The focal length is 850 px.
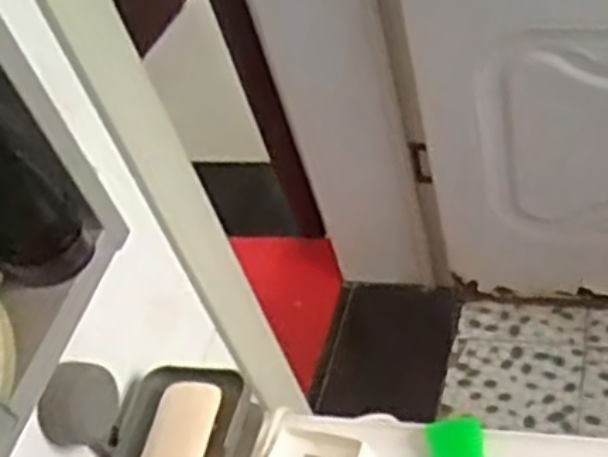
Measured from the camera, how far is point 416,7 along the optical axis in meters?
1.45

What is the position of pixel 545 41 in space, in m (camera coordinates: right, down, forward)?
(0.386, -0.299, 1.367)

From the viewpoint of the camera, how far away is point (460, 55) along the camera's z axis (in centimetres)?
142.7

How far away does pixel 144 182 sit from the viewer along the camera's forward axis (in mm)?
712

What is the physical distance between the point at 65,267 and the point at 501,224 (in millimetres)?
1286

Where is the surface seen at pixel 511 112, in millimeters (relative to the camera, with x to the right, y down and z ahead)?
(358, -201, 1469)

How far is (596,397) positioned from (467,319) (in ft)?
1.10

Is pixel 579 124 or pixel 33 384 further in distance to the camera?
pixel 579 124

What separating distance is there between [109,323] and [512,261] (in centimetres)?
117.1

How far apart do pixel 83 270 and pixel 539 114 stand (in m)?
1.16

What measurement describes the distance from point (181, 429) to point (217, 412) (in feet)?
0.10

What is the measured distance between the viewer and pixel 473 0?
1350 mm

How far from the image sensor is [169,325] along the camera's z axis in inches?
28.99

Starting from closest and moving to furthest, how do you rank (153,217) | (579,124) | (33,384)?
(33,384)
(153,217)
(579,124)

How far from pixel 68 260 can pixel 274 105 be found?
152.3cm

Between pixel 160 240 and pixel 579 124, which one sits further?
pixel 579 124

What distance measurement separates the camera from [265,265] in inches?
80.53

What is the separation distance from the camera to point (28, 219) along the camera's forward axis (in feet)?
1.36

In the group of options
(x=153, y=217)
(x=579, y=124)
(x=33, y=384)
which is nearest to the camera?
(x=33, y=384)

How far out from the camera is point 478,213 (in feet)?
5.32

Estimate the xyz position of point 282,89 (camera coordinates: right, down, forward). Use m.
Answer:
(-0.036, -0.284, 1.871)

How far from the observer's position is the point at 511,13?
1.34m
